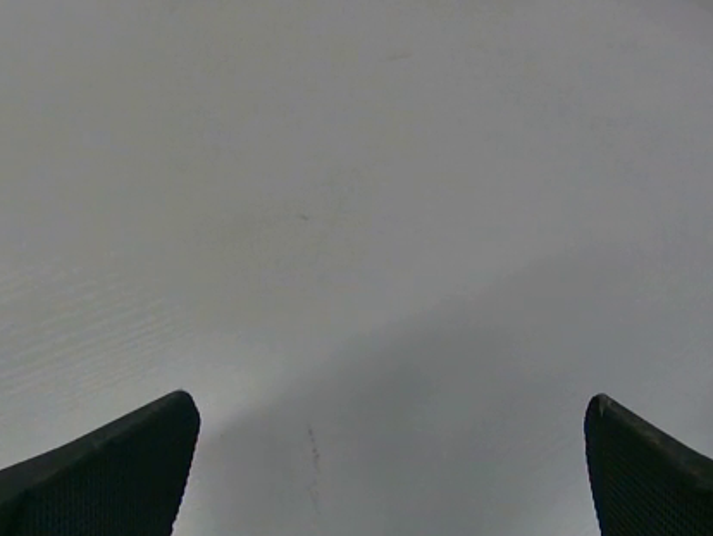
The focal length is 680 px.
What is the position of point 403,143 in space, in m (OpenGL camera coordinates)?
(0.029, 0.074, -0.417)

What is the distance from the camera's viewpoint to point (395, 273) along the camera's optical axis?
394mm

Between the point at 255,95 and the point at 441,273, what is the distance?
0.15 m

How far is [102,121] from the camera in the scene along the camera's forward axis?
39.4 centimetres

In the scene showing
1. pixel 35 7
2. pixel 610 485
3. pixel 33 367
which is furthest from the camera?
pixel 35 7

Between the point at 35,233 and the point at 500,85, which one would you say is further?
the point at 500,85

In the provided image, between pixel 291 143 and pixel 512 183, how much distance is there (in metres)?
0.14

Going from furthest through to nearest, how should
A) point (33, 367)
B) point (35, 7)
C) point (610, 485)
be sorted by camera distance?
point (35, 7), point (33, 367), point (610, 485)

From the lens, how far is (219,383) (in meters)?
0.36

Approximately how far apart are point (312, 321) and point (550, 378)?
14.4 centimetres

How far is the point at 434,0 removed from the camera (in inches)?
17.64

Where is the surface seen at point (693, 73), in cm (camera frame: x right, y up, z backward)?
(23.5, 13.6, -46.6)

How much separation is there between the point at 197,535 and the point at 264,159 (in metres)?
0.21

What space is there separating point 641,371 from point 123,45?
361 mm

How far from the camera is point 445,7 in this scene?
44.8cm

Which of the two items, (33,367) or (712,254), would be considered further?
(712,254)

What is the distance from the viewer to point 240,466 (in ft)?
1.16

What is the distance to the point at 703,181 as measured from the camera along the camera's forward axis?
1.456 feet

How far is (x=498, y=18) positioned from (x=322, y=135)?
14.8cm

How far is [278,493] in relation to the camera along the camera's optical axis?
0.35m

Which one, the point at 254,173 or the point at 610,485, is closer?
the point at 610,485

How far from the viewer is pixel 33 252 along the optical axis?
37.0 cm

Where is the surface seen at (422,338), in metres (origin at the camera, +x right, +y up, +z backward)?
(0.038, -0.041, -0.386)
